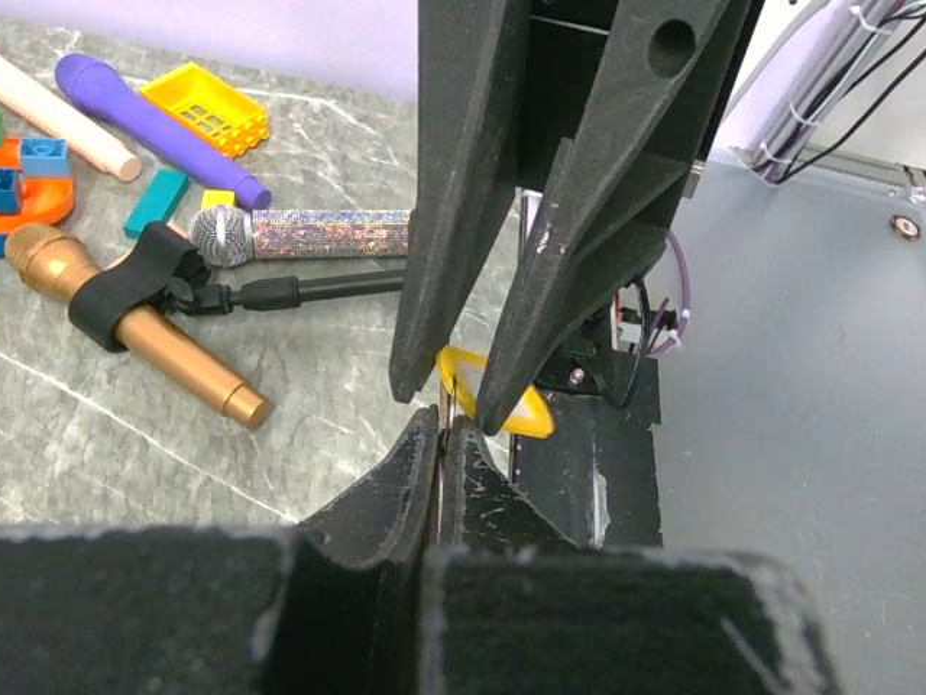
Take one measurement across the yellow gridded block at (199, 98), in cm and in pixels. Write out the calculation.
Physical span ~ 11.1 cm
Edges: (165, 74), (261, 143)
Span in pixels = sqrt((261 - 165)**2 + (143 - 74)**2) = 118 px
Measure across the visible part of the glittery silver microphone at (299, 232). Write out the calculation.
Physical span ~ 3.9 cm
Edges: (299, 210), (299, 258)
Span in pixels = 258 - 210 = 48 px
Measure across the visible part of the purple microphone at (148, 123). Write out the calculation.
Physical span ~ 23.7 cm
Edges: (57, 62), (268, 203)
Span in pixels = sqrt((268 - 57)**2 + (203 - 62)**2) = 254 px
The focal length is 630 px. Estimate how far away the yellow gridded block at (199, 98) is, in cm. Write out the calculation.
Depth = focal length * physical span / span in pixels = 630 * 11.1 / 118 = 59.3 cm
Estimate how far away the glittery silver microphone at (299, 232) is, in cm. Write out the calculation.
Depth = focal length * physical span / span in pixels = 630 * 3.9 / 48 = 51.2 cm
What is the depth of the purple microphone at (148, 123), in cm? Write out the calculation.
Depth = focal length * physical span / span in pixels = 630 * 23.7 / 254 = 58.8 cm
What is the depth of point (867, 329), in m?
0.64
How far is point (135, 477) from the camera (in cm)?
42.3
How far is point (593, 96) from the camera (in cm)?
11.6
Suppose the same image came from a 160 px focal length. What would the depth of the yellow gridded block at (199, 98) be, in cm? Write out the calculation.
Depth = focal length * physical span / span in pixels = 160 * 11.1 / 118 = 15.1 cm
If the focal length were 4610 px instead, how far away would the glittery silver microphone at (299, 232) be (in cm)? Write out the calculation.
Depth = focal length * physical span / span in pixels = 4610 * 3.9 / 48 = 374.6 cm
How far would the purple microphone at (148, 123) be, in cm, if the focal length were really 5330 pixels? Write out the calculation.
Depth = focal length * physical span / span in pixels = 5330 * 23.7 / 254 = 497.3 cm
